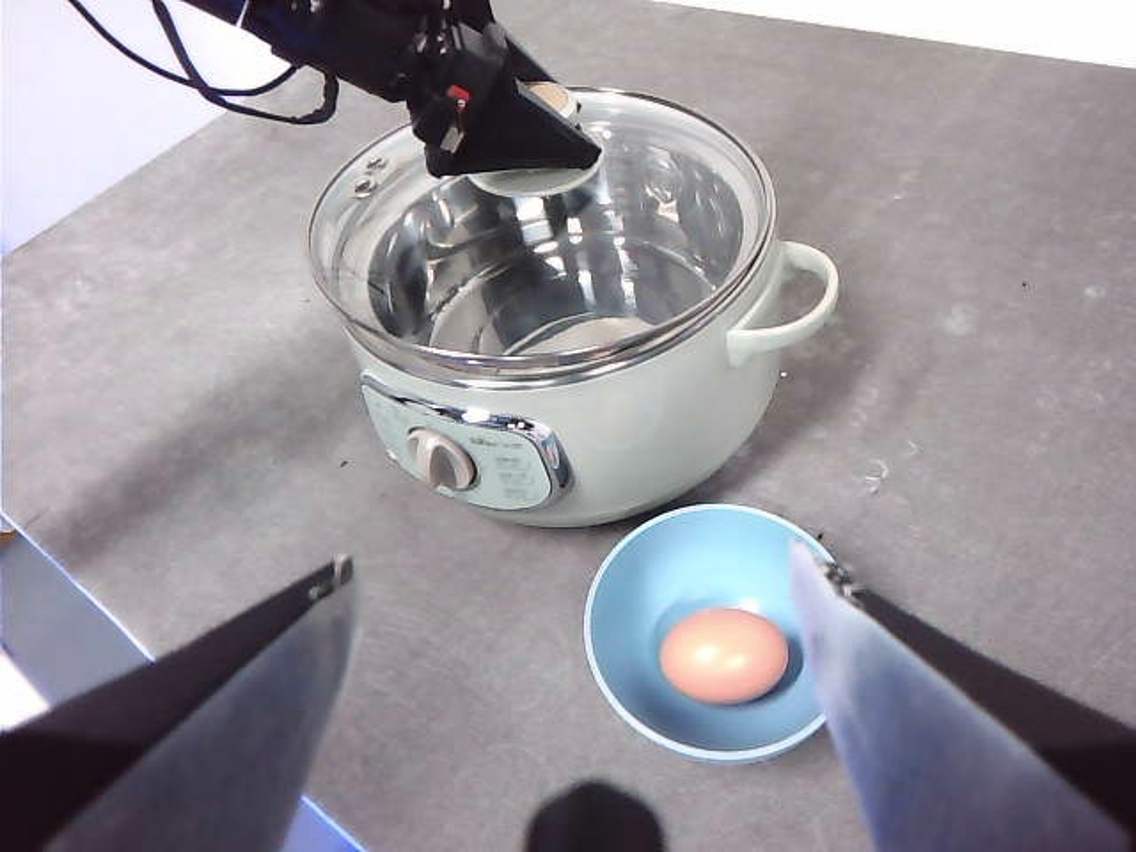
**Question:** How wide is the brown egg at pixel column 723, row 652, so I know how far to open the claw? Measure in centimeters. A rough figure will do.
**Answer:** 4 cm.

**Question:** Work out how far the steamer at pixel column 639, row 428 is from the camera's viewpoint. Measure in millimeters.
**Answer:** 378 mm.

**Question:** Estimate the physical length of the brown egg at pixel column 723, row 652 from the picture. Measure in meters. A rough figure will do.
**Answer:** 0.06 m.

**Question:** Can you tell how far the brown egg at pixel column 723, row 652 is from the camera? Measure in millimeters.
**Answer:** 364 mm.

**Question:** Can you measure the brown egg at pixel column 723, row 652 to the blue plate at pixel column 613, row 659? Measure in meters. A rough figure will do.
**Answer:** 0.05 m.

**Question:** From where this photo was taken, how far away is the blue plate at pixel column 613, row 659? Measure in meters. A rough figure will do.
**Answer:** 0.37 m.

